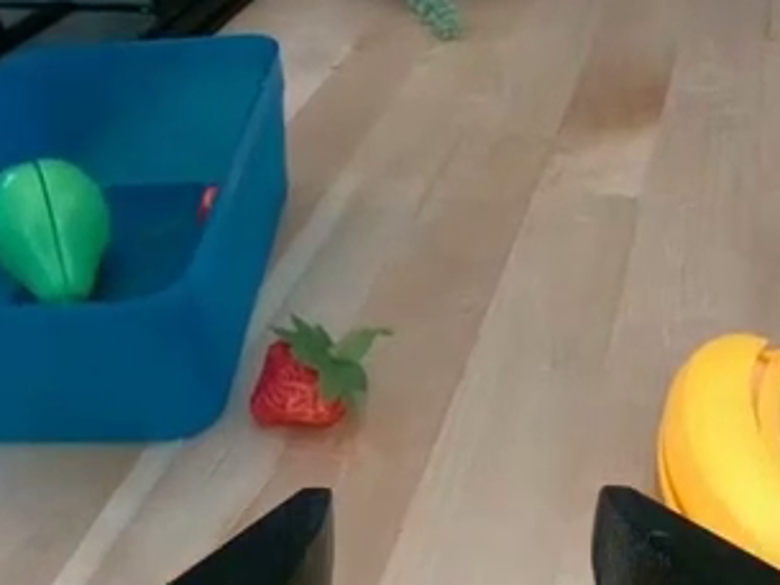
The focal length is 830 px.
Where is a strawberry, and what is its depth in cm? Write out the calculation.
Position in the image: (315, 379)
Opposite edges: (267, 357), (364, 391)
Apparent size = √((364 - 267)² + (391 - 357)²) = 103 px
Actual size ≈ 3.3 cm
Distance = focal length · actual size / apparent size = 830 · 3.3 / 103 = 26.6 cm
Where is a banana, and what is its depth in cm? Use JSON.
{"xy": [730, 481], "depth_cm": 21.3}
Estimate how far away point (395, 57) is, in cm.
48.7
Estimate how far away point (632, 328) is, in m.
0.301
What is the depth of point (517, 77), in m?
0.455
